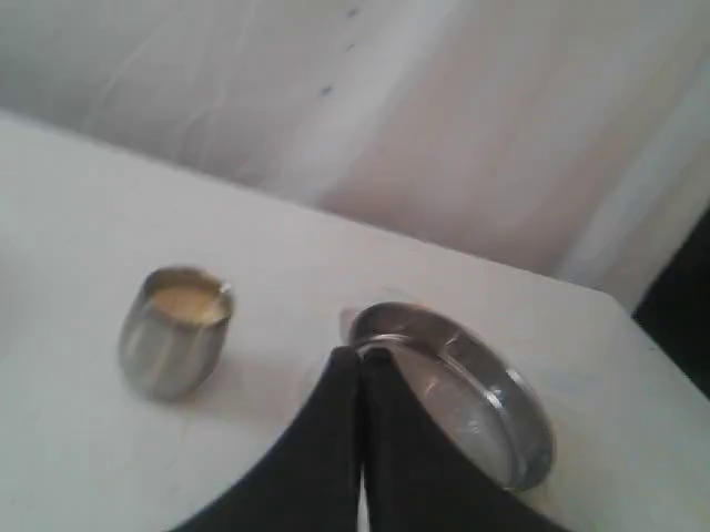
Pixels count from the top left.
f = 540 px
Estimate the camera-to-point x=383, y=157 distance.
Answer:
84.2 cm from the camera.
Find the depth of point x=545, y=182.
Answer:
Somewhere near 92.1 cm.
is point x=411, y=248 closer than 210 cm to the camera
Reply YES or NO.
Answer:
YES
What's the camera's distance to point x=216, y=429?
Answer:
Maybe 40.8 cm.
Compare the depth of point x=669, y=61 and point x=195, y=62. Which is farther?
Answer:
Farther: point x=669, y=61
